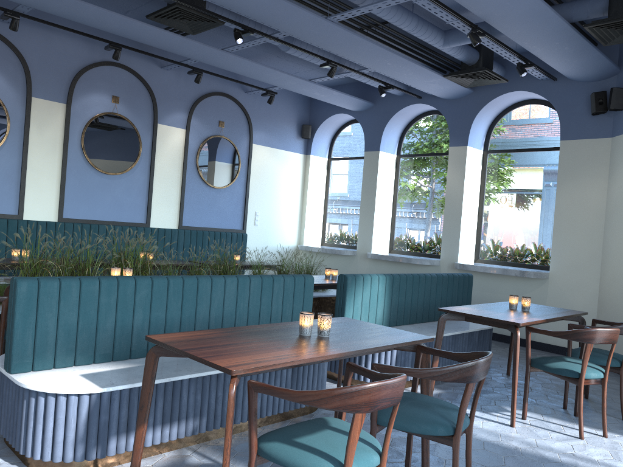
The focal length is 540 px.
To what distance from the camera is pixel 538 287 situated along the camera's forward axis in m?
6.94

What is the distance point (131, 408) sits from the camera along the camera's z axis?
284 centimetres

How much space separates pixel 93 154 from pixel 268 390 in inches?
242

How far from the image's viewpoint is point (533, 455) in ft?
11.2

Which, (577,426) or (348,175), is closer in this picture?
(577,426)

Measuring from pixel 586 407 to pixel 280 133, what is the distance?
6653 mm

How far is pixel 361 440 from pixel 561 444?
7.06ft

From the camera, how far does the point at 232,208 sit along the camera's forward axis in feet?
29.4

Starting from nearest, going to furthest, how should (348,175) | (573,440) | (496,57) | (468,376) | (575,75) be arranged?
(468,376) → (573,440) → (575,75) → (496,57) → (348,175)

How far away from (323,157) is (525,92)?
4.04 m

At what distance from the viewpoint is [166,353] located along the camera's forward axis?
257 cm

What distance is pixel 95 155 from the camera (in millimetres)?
7295

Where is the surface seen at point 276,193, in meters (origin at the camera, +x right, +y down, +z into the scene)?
(-0.62, -0.71, 9.63)

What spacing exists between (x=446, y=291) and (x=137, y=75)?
204 inches

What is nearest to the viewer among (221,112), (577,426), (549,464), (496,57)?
(549,464)

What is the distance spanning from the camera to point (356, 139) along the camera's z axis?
390 inches

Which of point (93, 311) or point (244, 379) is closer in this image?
point (93, 311)

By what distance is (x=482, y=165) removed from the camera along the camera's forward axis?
8.10 metres

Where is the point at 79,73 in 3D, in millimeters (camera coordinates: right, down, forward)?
(-3037, -2097, 7058)

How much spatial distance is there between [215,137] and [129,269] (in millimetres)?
4526

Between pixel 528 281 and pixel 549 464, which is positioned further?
pixel 528 281

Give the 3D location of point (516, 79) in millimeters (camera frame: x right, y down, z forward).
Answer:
(2767, -2076, 7291)

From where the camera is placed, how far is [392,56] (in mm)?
6401
